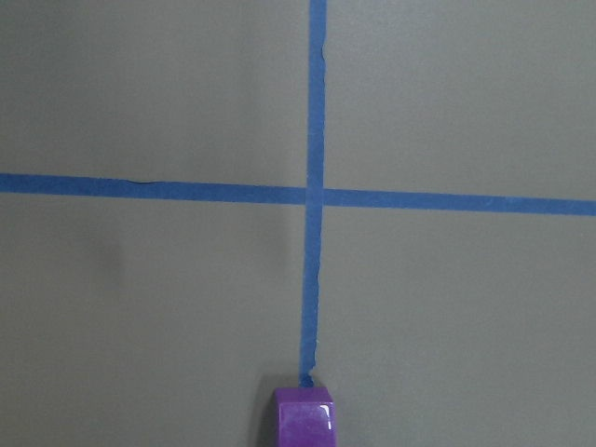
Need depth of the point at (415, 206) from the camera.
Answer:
It's roughly 261 millimetres from the lens.
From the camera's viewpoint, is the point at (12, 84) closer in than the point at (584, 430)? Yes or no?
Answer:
Yes.
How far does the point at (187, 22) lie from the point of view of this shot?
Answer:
Maybe 237 millimetres.
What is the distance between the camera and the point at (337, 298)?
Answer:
Roughly 257 millimetres from the viewpoint.
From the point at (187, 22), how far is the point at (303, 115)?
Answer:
Around 80 millimetres, point to point.
